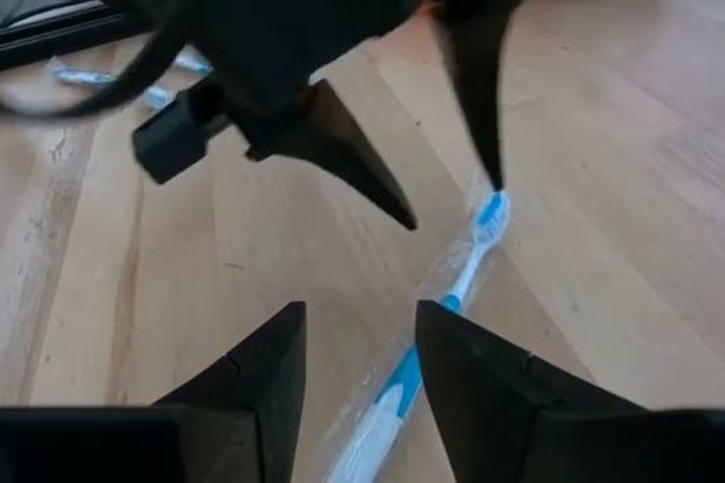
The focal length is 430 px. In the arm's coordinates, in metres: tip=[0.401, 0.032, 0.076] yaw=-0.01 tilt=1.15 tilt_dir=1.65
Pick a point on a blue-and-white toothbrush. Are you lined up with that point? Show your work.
Blue-and-white toothbrush: at (364, 454)
Going straight down, the gripper lands at: (385, 426)
Error right in the image: about -0.009 m
Error up in the image: about -0.008 m
Image right, in the arm's axes = (cos(yaw), sin(yaw)) = (cos(-0.01), sin(-0.01)) = (1.000, -0.010)
Image up, in the arm's axes = (-sin(yaw), cos(yaw)) = (0.010, 1.000)
Move = error right * image right + error up * image up = -0.009 * (1.000, -0.010) + (-0.008) * (0.010, 1.000) = (-0.009, -0.008) m
New position = tip + move = (0.401, 0.032) + (-0.009, -0.008) = (0.392, 0.024) m
Distance to move = sqrt((-0.009)^2 + (-0.008)^2) = 0.012 m
Lined up (within 0.02 m)? 0.012 < 0.02, so yes
